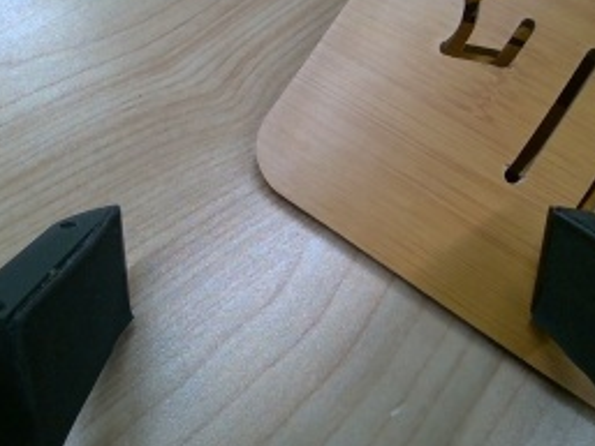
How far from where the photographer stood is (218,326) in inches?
4.01

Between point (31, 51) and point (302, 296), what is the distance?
9.7 cm

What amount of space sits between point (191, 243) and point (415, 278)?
4.9 cm

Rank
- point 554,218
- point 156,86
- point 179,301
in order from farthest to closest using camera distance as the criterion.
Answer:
1. point 156,86
2. point 179,301
3. point 554,218

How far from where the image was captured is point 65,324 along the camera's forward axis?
2.73 inches

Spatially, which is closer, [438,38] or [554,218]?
[554,218]

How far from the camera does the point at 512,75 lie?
0.100 m

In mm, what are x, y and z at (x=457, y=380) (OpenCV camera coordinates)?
(32, 31, 101)

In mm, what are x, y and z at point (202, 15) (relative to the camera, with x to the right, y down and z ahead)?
(-27, -60, 141)

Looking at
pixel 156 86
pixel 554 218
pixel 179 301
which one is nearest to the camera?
pixel 554 218

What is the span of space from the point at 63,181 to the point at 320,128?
60 mm

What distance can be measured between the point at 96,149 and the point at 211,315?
5.0 centimetres

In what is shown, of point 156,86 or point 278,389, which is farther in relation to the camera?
point 156,86

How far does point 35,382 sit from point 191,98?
83 millimetres

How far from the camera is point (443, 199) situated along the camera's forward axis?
98 mm

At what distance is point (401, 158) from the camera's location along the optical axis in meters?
0.101

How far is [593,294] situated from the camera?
7.6 cm

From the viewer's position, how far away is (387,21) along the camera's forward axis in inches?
4.24

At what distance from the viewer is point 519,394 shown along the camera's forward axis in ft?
0.331

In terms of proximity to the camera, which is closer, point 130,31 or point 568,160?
point 568,160

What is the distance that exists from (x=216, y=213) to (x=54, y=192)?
37 mm

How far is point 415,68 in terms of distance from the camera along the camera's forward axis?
0.104 m

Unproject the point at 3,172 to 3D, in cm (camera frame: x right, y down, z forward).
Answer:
(-6.8, -1.2, 11.3)
